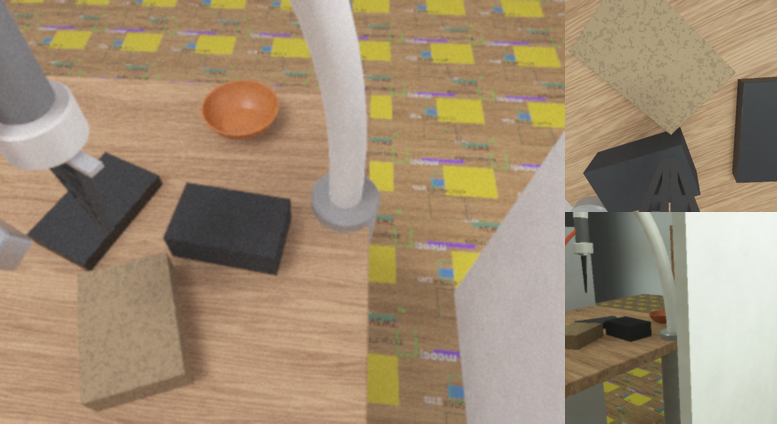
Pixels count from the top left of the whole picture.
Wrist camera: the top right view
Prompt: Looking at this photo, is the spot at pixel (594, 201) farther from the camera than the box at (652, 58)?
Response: yes

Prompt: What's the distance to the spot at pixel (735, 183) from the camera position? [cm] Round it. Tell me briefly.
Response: Looks like 29 centimetres.

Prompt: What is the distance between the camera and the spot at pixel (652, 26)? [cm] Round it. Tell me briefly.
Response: 17 centimetres or so.

